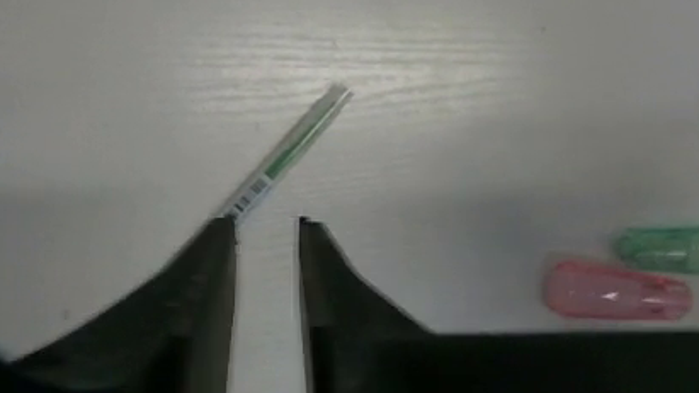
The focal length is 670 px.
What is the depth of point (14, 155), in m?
0.263
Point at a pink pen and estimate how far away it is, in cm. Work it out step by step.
Position in the image: (592, 290)
Edge pixels: (617, 319), (619, 268)
Apparent size = sqrt((619 - 617)**2 + (319 - 268)**2) = 51 px
Physical size ~ 2.5 cm
Depth = focal length * physical size / apparent size = 670 * 2.5 / 51 = 32.8 cm
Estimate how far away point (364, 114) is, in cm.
30.0
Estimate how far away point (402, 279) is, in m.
0.311
